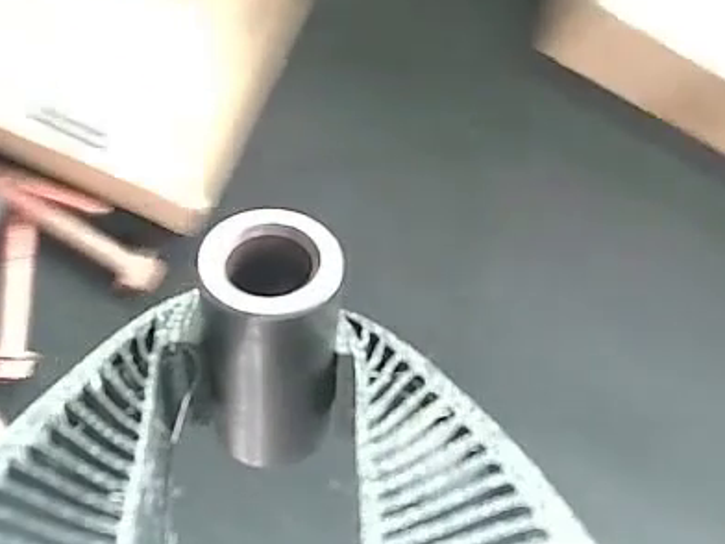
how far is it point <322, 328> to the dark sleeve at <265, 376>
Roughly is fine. My estimate is 1 centimeter.
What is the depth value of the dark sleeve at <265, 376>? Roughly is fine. Depth: 12 centimeters.
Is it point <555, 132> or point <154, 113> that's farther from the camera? It would be point <555, 132>.
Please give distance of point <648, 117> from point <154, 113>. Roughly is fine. 27 centimeters
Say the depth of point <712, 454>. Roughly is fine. Roughly 43 centimeters.
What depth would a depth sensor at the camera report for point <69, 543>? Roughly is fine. Its depth is about 9 centimeters.
